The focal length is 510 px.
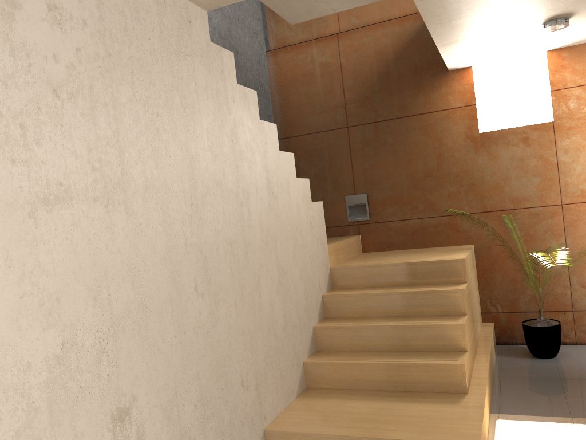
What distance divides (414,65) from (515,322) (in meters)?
2.52

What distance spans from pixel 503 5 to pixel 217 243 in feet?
7.50

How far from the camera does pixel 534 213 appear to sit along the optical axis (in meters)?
4.43

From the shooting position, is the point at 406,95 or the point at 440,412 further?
the point at 406,95

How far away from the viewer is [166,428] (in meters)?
2.10

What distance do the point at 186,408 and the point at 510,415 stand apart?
2.02 m

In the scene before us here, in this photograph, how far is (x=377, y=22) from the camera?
496 centimetres

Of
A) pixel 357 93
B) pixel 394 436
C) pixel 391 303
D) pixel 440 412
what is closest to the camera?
pixel 394 436

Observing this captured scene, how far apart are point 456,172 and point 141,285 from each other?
11.3ft

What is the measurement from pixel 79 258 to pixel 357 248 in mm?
3443

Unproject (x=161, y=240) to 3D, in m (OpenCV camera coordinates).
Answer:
(-0.57, 0.09, 2.19)

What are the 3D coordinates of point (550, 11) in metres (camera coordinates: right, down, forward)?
(1.69, -1.37, 3.34)

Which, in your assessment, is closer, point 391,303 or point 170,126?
point 170,126

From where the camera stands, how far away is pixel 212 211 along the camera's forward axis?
2.59 meters

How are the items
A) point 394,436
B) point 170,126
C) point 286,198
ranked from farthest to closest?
1. point 286,198
2. point 394,436
3. point 170,126

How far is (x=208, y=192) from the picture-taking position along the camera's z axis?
257 centimetres

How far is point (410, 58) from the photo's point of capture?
15.6 feet

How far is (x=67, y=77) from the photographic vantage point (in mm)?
1798

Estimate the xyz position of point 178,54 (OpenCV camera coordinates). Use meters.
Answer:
(-0.55, -0.80, 2.45)

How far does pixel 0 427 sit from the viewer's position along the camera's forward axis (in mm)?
1446

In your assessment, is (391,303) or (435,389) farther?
(391,303)

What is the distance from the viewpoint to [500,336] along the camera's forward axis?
459cm

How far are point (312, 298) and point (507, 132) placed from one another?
233 centimetres
